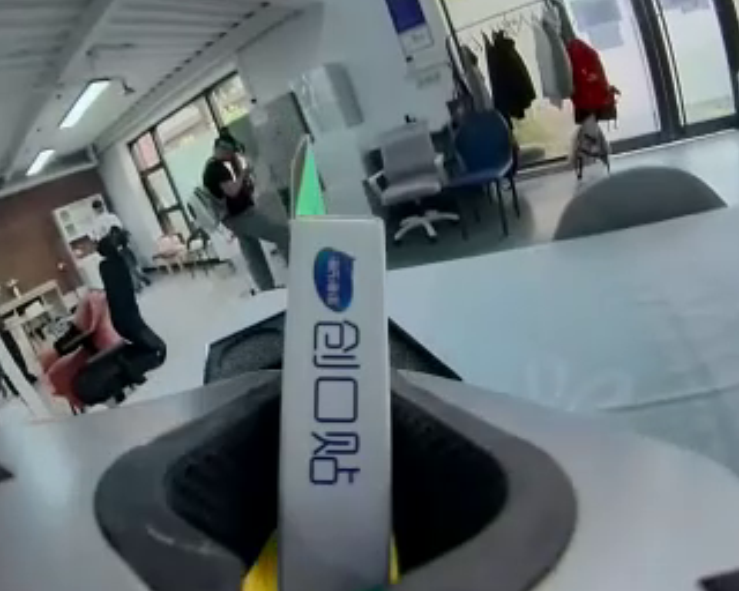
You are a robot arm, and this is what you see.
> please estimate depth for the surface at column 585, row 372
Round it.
35 cm
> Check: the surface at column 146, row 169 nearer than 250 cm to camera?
no
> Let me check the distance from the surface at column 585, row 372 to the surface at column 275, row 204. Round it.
365 cm
